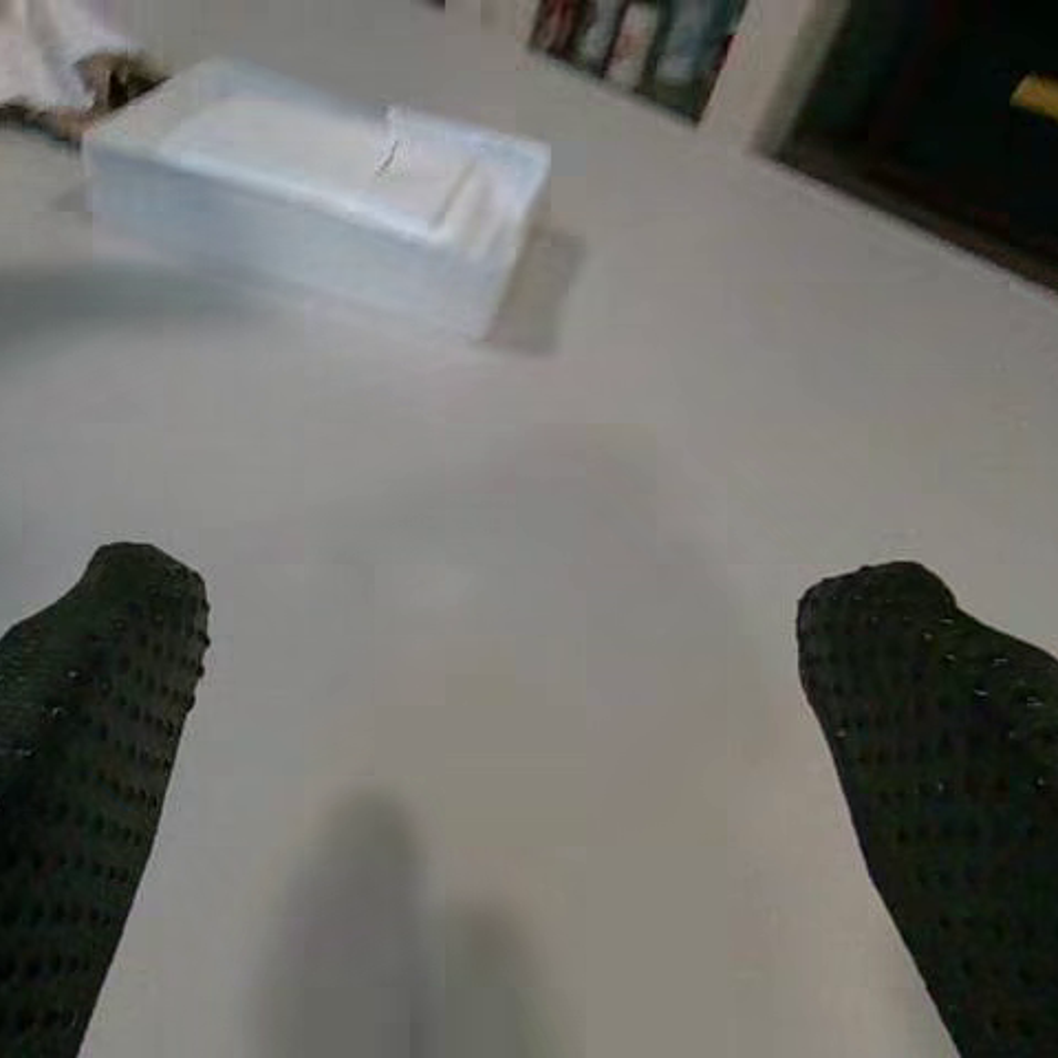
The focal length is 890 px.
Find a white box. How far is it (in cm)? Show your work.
Location: (318, 184)
Endpoints: (94, 130), (524, 245)
Size in pixels = √((524 - 94)² + (245 - 130)²) = 445 px
Real size ≈ 15.4 cm
Depth = focal length × real size / size in pixels = 890 × 15.4 / 445 = 30.8 cm
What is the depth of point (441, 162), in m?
0.346
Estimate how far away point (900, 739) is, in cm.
8.0
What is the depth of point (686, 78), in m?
1.082
